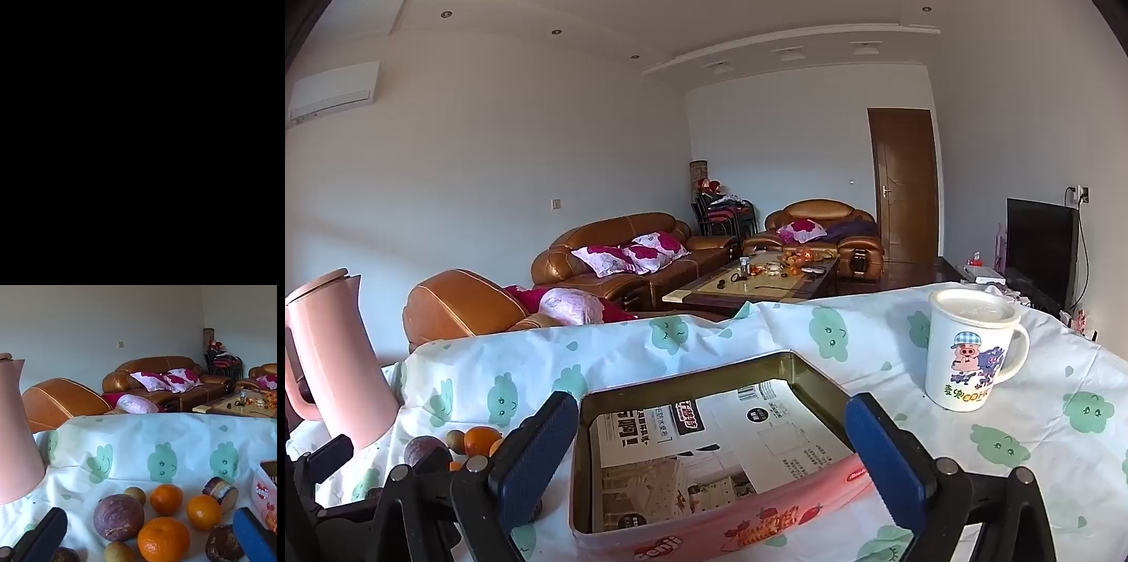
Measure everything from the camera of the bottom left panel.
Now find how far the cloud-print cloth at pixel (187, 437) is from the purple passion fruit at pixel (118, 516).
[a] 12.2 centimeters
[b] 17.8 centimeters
b
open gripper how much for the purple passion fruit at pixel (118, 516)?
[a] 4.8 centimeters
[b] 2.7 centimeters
a
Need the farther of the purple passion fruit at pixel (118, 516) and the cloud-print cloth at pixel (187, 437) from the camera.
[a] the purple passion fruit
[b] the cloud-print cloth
b
